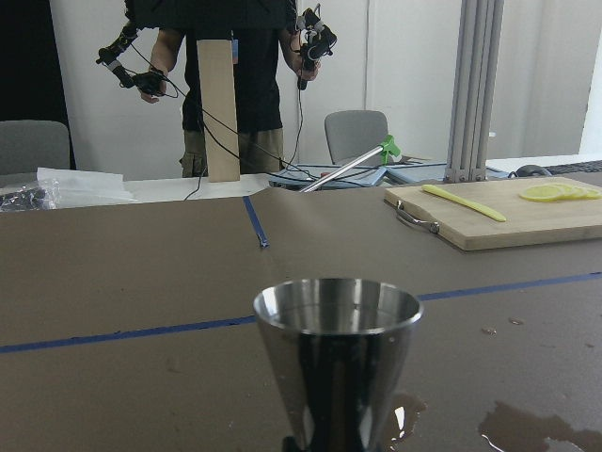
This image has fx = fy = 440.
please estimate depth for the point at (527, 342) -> 0.317 m
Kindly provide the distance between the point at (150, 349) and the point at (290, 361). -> 0.198 m
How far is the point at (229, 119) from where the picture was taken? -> 1.264 m
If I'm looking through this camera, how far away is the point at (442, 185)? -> 0.708 m
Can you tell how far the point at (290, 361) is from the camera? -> 0.155 m
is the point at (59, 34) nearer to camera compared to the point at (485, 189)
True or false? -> false
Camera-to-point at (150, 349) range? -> 0.317 m
